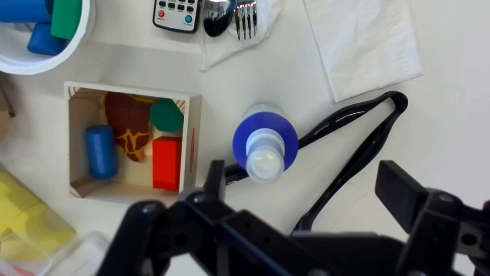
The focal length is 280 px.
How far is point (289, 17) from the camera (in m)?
0.328
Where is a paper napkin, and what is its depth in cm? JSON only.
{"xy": [367, 50], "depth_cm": 33.0}
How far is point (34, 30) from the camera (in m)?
0.322
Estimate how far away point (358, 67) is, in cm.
33.4
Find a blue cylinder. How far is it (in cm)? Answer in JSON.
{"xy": [101, 152], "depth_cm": 33.4}
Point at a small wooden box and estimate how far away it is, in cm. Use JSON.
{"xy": [195, 115], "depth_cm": 32.7}
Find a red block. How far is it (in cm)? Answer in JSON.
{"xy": [166, 163], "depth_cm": 33.4}
